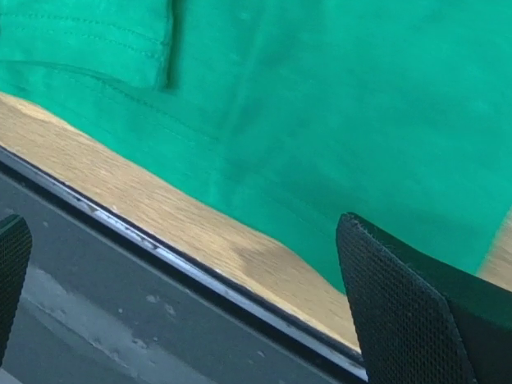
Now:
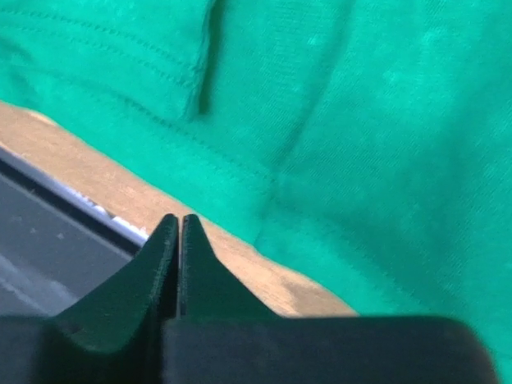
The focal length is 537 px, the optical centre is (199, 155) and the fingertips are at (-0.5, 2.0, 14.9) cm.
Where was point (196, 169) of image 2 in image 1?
[160, 137]
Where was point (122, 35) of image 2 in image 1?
[105, 24]
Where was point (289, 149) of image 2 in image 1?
[228, 112]
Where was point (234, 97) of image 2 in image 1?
[188, 69]
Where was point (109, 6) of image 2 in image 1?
[93, 2]
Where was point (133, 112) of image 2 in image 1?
[109, 92]
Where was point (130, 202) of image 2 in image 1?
[103, 183]
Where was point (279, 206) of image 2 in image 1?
[225, 163]
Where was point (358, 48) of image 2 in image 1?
[275, 15]
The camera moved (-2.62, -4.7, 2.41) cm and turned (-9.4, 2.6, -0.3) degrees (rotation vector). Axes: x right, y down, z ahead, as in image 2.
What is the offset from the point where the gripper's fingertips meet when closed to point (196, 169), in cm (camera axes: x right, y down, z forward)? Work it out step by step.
Match in image 1: (160, 137)
Lens distortion: small
With the camera's turn undone = (160, 137) rotated by (9.4, -2.6, 0.3) degrees = (135, 47)
Disparity in y = 47 - 169 = -122 px
Pixels from centre = 47 - 155 = -108 px
Depth = (focal length * move down - pixels from centre * move ahead) / disparity = (537 * (-4.7) - (-108) * 2.41) / (-122) = (-2523.9 - (-260.28)) / (-122) = -2263.62 / (-122) = 18.6 cm
Right of the camera = (x - centre x) * depth / focal length = (196 - 199) * 18.6 / 537 = -0.1 cm
Down from the camera = (y - centre y) * depth / focal length = (169 - 155) * 18.6 / 537 = 0.5 cm
Offset = (right, down, depth) - fingertips = (-0.1, 0.5, 18.6) - (-0.5, 2.0, 14.9) = (0.4, -1.5, 3.7) cm
Between the fingers? no
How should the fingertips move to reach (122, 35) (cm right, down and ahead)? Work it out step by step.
Match in image 1: (105, 24)
Lens distortion: small
With the camera's turn undone = (105, 24) rotated by (9.4, -2.6, 0.3) degrees = (74, -77)
Disparity in y = -77 - 35 = -112 px
Pixels from centre = -77 - 155 = -232 px
Depth = (focal length * move down - pixels from centre * move ahead) / disparity = (537 * (-4.7) - (-232) * 2.41) / (-112) = (-2523.9 - (-559.12)) / (-112) = -1964.78 / (-112) = 17.5 cm
Right of the camera = (x - centre x) * depth / focal length = (122 - 199) * 17.5 / 537 = -2.5 cm
Down from the camera = (y - centre y) * depth / focal length = (35 - 155) * 17.5 / 537 = -3.9 cm
Offset = (right, down, depth) - fingertips = (-2.5, -3.9, 17.5) - (-0.5, 2.0, 14.9) = (-2.0, -5.9, 2.6) cm
Between the fingers? no
